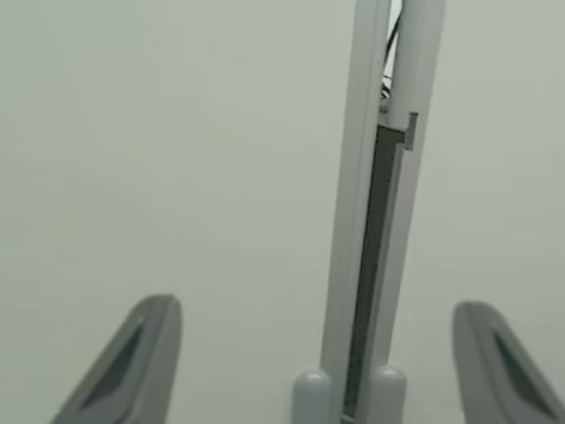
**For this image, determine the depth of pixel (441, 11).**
Around 0.591 meters.

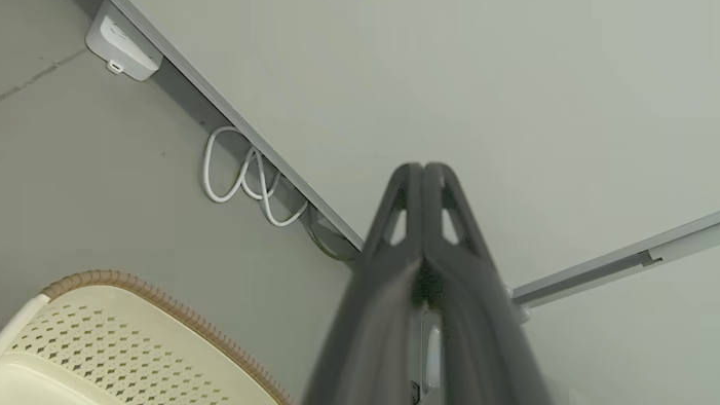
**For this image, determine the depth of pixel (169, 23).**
Around 0.683 meters.

